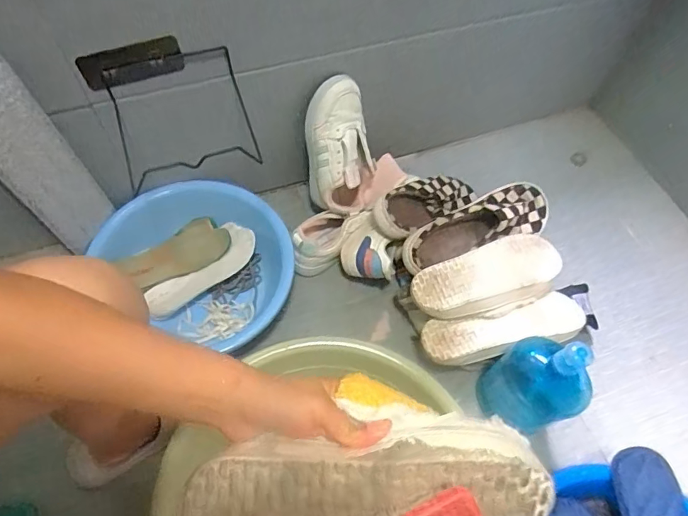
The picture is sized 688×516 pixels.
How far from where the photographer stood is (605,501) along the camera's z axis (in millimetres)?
654

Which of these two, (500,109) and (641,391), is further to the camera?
(500,109)

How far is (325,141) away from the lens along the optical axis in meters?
0.793

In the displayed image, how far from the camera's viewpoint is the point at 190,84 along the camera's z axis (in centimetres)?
70.0

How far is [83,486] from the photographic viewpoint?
0.671 metres

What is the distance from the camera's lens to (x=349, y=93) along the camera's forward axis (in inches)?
30.52

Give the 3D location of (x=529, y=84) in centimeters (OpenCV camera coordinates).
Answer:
(36.2, -34.1, 95.4)

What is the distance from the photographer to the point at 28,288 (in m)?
0.314

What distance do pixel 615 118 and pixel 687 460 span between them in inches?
25.78

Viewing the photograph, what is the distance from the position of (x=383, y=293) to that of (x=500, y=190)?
0.887 ft

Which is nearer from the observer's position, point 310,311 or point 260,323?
point 260,323

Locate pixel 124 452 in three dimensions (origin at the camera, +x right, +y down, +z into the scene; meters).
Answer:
(-0.323, 0.285, 0.685)

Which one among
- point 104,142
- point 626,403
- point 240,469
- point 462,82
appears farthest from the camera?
point 462,82

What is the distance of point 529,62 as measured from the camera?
915 mm

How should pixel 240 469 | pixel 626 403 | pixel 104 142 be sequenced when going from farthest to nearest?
pixel 626 403 > pixel 104 142 > pixel 240 469

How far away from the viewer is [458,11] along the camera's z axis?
76.0cm

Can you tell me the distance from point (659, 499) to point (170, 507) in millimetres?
625

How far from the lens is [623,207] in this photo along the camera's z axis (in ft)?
3.207

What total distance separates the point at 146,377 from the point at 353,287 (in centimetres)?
56.9

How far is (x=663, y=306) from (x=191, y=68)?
0.889 meters

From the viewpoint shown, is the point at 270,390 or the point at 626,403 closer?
the point at 270,390

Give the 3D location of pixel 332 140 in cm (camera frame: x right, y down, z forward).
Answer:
(-1.9, -19.3, 78.7)

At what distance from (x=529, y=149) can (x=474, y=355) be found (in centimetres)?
50.8
